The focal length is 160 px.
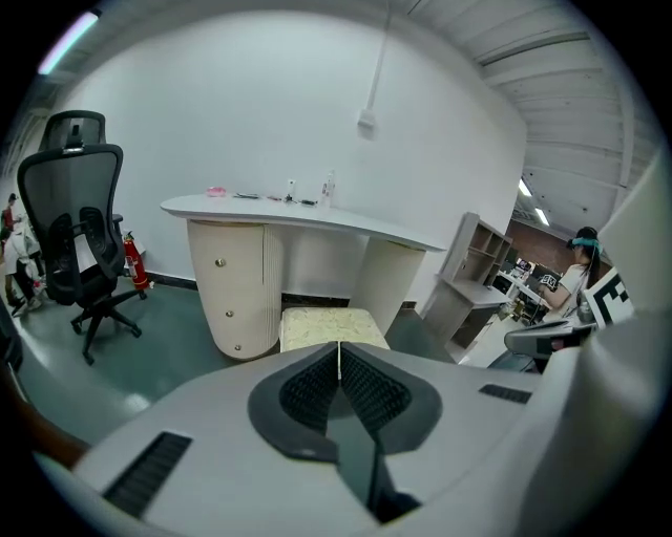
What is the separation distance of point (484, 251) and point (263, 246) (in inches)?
70.30

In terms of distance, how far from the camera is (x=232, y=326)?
553mm

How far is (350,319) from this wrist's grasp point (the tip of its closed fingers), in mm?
481

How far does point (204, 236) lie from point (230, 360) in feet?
2.185

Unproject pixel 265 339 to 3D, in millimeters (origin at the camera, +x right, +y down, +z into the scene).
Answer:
(-350, 357, 698)

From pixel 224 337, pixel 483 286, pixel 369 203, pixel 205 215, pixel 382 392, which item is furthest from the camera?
pixel 483 286

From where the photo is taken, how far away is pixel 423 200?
1.003 m

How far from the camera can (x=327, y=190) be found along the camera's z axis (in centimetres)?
83.9

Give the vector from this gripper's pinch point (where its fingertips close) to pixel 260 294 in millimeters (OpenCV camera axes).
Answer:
(-300, 53, 462)

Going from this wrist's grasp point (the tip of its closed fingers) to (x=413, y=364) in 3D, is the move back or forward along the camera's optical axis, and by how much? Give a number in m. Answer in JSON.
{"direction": "back", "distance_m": 0.036}

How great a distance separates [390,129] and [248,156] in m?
0.849

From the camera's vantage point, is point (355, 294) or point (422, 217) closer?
point (355, 294)

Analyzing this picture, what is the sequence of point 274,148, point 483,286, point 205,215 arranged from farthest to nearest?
point 483,286
point 274,148
point 205,215

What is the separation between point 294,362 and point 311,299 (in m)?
1.169

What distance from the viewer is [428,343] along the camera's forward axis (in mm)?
1138

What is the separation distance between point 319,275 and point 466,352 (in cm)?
206.5

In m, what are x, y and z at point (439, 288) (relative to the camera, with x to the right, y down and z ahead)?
(0.981, 0.214, 1.354)

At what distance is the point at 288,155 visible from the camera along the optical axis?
2.445 feet

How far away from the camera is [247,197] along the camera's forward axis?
64.6 centimetres

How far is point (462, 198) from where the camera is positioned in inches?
41.08

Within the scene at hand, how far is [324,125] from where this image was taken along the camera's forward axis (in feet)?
2.322

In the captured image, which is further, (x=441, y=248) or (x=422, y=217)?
(x=422, y=217)

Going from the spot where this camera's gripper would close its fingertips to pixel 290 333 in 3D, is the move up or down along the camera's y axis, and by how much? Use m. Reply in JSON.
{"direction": "down", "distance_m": 0.153}

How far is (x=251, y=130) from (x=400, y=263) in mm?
1038

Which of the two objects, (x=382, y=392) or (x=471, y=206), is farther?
(x=471, y=206)

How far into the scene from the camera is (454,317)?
1.143 metres

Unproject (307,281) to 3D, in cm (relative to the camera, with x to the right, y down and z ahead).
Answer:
(-21.6, 11.0, 114.1)
